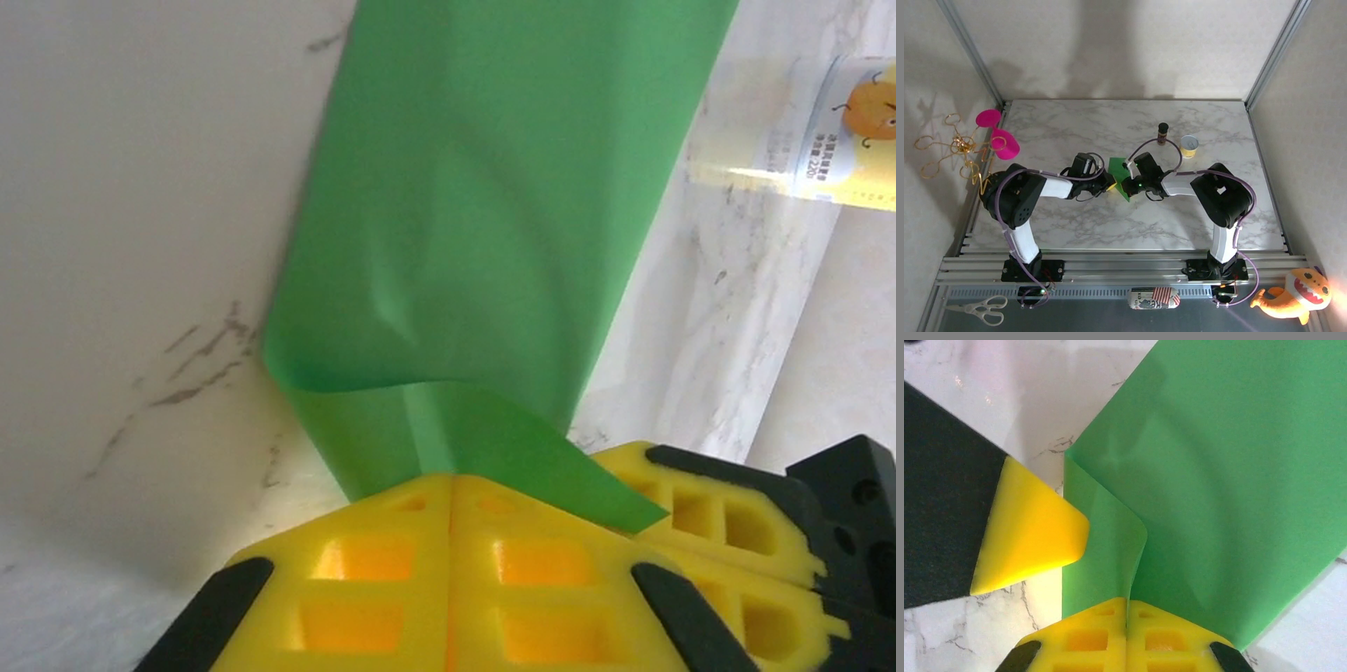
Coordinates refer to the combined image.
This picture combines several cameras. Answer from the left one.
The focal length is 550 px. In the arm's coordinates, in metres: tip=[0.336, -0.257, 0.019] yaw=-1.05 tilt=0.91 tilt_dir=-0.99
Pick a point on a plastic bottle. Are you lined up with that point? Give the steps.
Plastic bottle: at (854, 133)
Going straight down, the gripper lands at: (417, 484)
Offset right in the image ≈ 0.292 m
Offset up in the image ≈ 0.037 m
Image right, in the arm's axes = (cos(yaw), sin(yaw)) = (cos(-1.05), sin(-1.05)) = (0.498, -0.867)
Image up, in the arm's axes = (-sin(yaw), cos(yaw)) = (0.867, 0.498)
Move = offset right × image right + offset up × image up = 0.292 × (0.498, -0.867) + 0.037 × (0.867, 0.498) = (0.177, -0.235) m
Target = tip + move = (0.336, -0.257) + (0.177, -0.235) = (0.513, -0.492) m
Length of the move = √(0.177² + (-0.235)²) = 0.294 m
Lined up (within 0.02 m)? 0.294 ≥ 0.02, so no
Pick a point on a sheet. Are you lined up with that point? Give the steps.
Sheet: at (476, 210)
Going straight down, the gripper lands at: (417, 484)
Offset right in the image ≈ 0.014 m
Offset up in the image ≈ 0.047 m
Image right, in the arm's axes = (cos(yaw), sin(yaw)) = (cos(-1.05), sin(-1.05)) = (0.498, -0.867)
Image up, in the arm's axes = (-sin(yaw), cos(yaw)) = (0.867, 0.498)
Move = offset right × image right + offset up × image up = 0.014 × (0.498, -0.867) + 0.047 × (0.867, 0.498) = (0.048, 0.011) m
Target = tip + move = (0.336, -0.257) + (0.048, 0.011) = (0.384, -0.246) m
Length of the move = √(0.048² + 0.011²) = 0.049 m
Lined up (within 0.02 m)? 0.049 ≥ 0.02, so no
